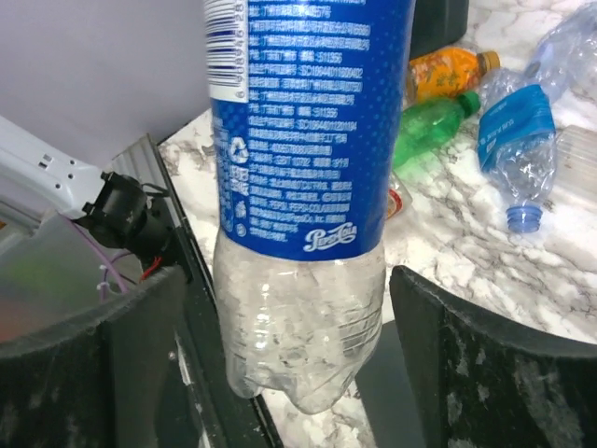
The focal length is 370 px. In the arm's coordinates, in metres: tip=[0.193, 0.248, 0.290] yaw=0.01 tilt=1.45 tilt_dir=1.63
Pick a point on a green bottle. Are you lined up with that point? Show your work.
Green bottle: pixel (430, 123)
Going straight down, the gripper lands at: (287, 274)
Error right in the picture ≈ 0.093 m
Error up in the picture ≈ 0.282 m
Picture right, in the arm's axes = (cos(yaw), sin(yaw)) = (cos(0.01), sin(0.01)) = (1.000, 0.010)
Picture up, in the arm's axes = (-sin(yaw), cos(yaw)) = (-0.010, 1.000)
Move = error right × picture right + error up × picture up = 0.093 × (1.000, 0.010) + 0.282 × (-0.010, 1.000) = (0.090, 0.283) m
Target = tip + move = (0.193, 0.248) + (0.090, 0.283) = (0.283, 0.531) m
Distance to move = √(0.090² + 0.283²) = 0.297 m
Lined up (within 0.02 m)? 0.297 ≥ 0.02, so no
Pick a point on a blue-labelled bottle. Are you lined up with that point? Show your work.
Blue-labelled bottle: pixel (517, 149)
Going straight down, the gripper lands at: (287, 274)
Error right in the picture ≈ 0.169 m
Error up in the picture ≈ 0.212 m
Picture right, in the arm's axes = (cos(yaw), sin(yaw)) = (cos(0.01), sin(0.01)) = (1.000, 0.010)
Picture up, in the arm's axes = (-sin(yaw), cos(yaw)) = (-0.010, 1.000)
Move = error right × picture right + error up × picture up = 0.169 × (1.000, 0.010) + 0.212 × (-0.010, 1.000) = (0.167, 0.214) m
Target = tip + move = (0.193, 0.248) + (0.167, 0.214) = (0.360, 0.462) m
Distance to move = √(0.167² + 0.214²) = 0.271 m
Lined up (within 0.02 m)? 0.271 ≥ 0.02, so no
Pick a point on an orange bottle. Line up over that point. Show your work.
Orange bottle: pixel (449, 72)
Going straight down, the gripper lands at: (287, 274)
Error right in the picture ≈ 0.132 m
Error up in the picture ≈ 0.359 m
Picture right, in the arm's axes = (cos(yaw), sin(yaw)) = (cos(0.01), sin(0.01)) = (1.000, 0.010)
Picture up, in the arm's axes = (-sin(yaw), cos(yaw)) = (-0.010, 1.000)
Move = error right × picture right + error up × picture up = 0.132 × (1.000, 0.010) + 0.359 × (-0.010, 1.000) = (0.128, 0.360) m
Target = tip + move = (0.193, 0.248) + (0.128, 0.360) = (0.321, 0.608) m
Distance to move = √(0.128² + 0.360²) = 0.382 m
Already lined up (within 0.02 m)? 0.382 ≥ 0.02, so no
